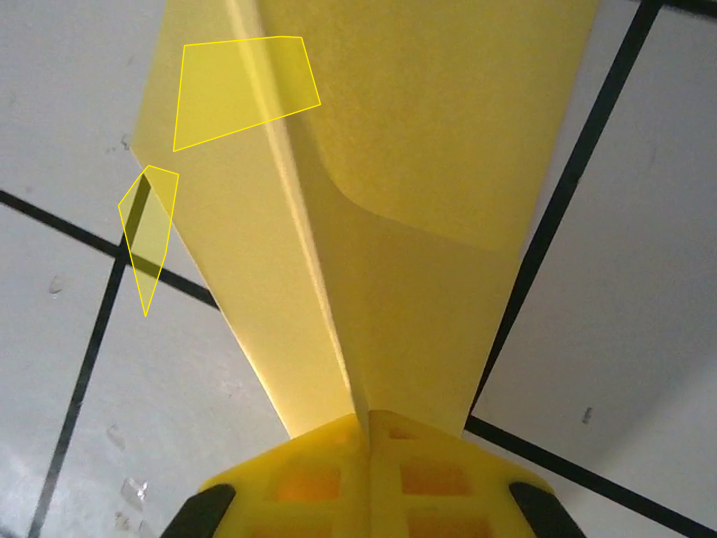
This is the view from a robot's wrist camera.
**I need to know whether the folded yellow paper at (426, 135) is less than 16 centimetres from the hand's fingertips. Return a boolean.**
True

